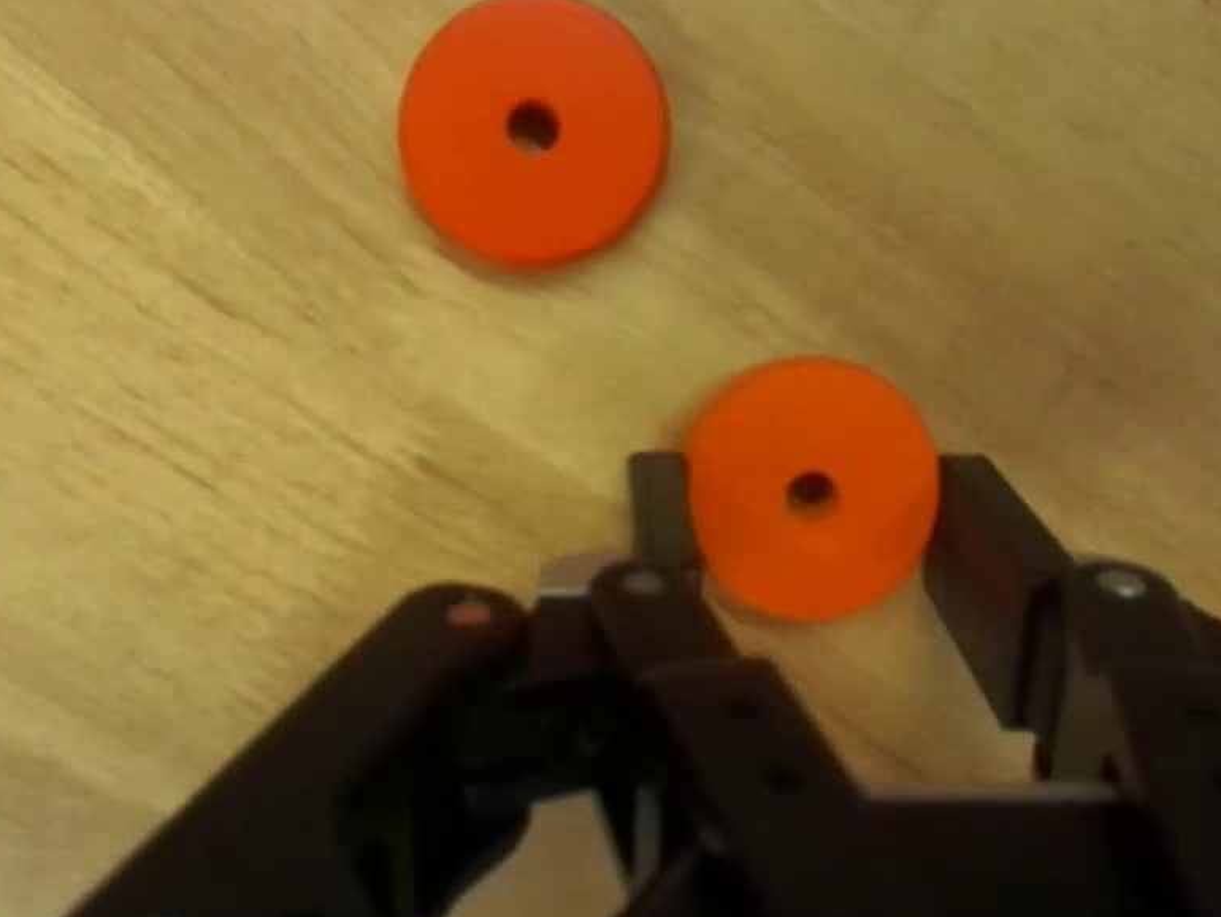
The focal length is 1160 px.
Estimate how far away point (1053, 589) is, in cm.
12.9
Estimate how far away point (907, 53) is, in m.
0.167
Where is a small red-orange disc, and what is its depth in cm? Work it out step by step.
Location: (532, 97)
Edge pixels: (398, 130), (668, 130)
Size in the image = 668 − 398 = 270 px
True size ≈ 3.6 cm
Distance from the camera = focal length × true size / size in the image = 1160 × 3.6 / 270 = 15.5 cm
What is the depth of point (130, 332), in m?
0.167
